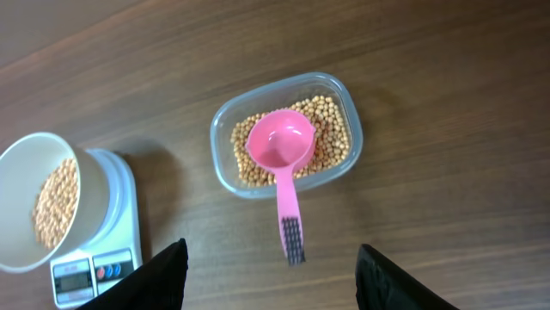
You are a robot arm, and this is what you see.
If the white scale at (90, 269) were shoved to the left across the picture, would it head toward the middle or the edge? the edge
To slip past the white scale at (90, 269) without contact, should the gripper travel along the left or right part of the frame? right
